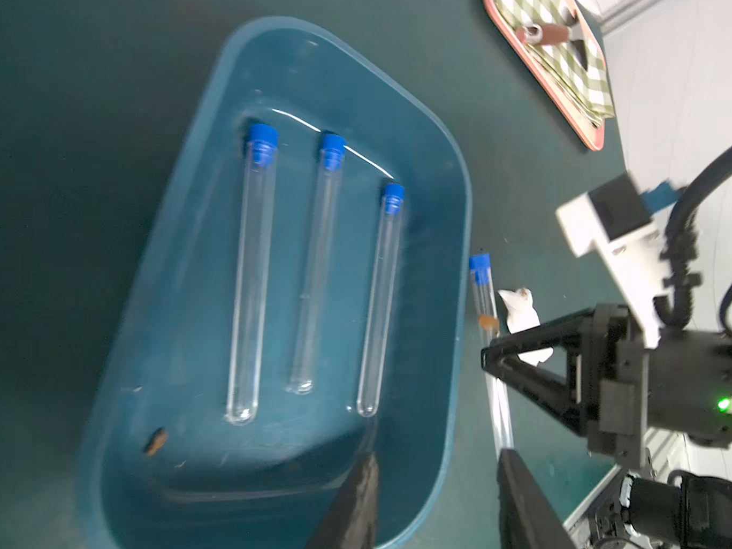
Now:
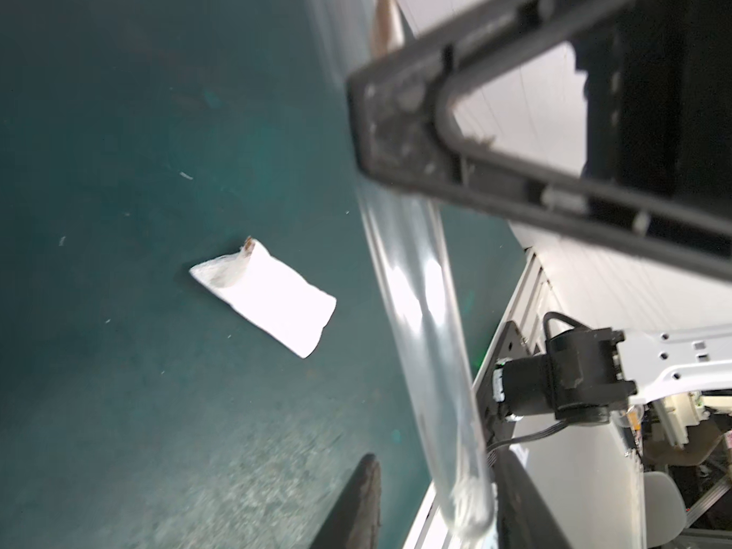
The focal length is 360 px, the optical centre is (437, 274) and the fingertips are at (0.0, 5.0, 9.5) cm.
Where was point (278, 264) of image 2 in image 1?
[535, 314]
